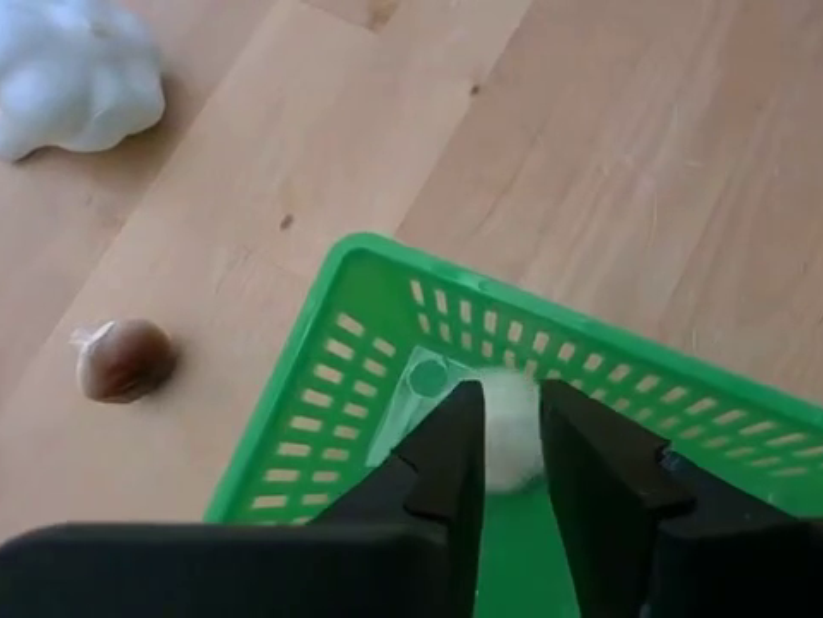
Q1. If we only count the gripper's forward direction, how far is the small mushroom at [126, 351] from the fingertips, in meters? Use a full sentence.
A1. Along the tool axis, the small mushroom at [126, 351] sits beyond the tool tip by 0.063 meters.

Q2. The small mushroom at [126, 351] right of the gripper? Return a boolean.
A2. False

